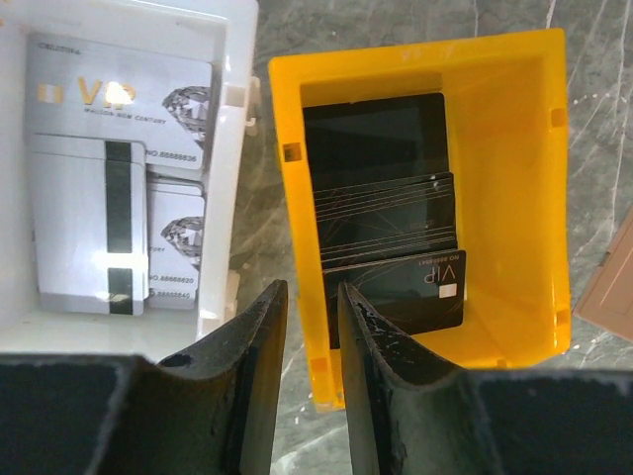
Work out how far pixel (613, 22) is from the camera's viewpoint. Give it in centimeters. A rough figure will do. Reply in plain English. 23 centimetres or so.
Need depth of pixel (316, 36) from the camera. Give it in centimeters. A rough figure will do. Reply in plain English. About 21 centimetres from the camera.
If I'm looking through this camera, how far away is pixel (361, 108) in centimeters? A rough figure will do. Reply in plain English. Roughly 21 centimetres.
What's the depth to pixel (406, 282) in centimeters? A rough figure will do. Reply in plain English. Around 23 centimetres.
Pixel (406, 282) to pixel (316, 36), how far in centimeters? A rough figure will do. Reply in plain English. approx 15 centimetres
How distant is pixel (613, 22) from pixel (429, 86) in centimeters? A rough figure will do. Reply in plain English. approx 14 centimetres
camera to pixel (531, 17) distance pls
Give it in centimeters. A rough figure will do. Reply in plain English. Close to 22 centimetres.
